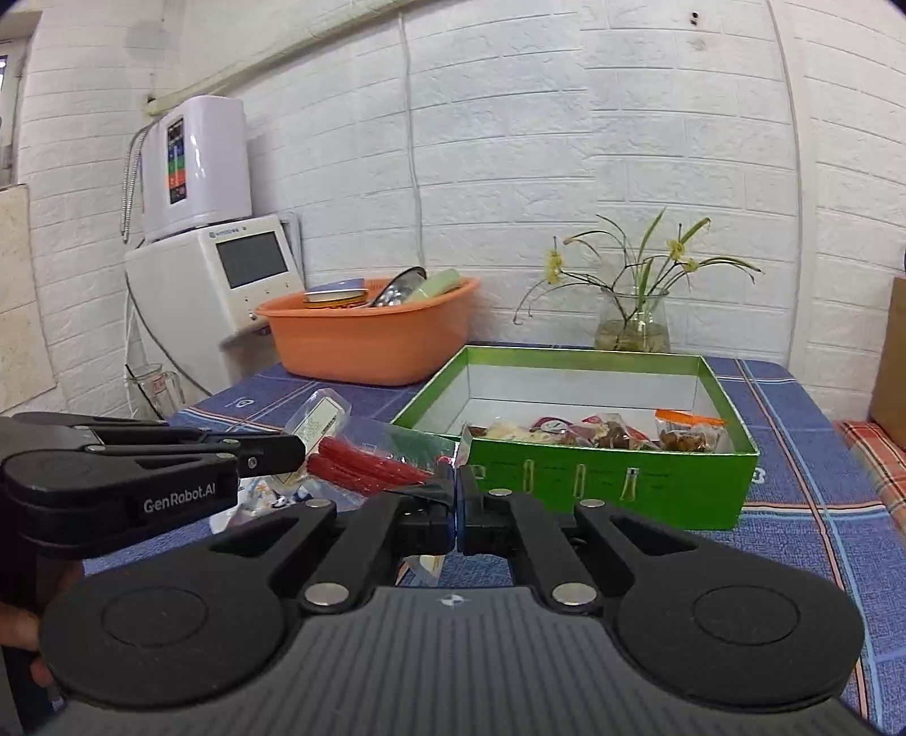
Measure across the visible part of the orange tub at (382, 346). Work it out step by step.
True span ~ 30.1 cm
Edges: (276, 346), (468, 328)
Apparent span = sqrt((468 - 276)**2 + (346 - 328)**2) = 193 px
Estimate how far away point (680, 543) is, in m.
0.066
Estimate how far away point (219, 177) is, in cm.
68.6
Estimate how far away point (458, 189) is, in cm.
68.3
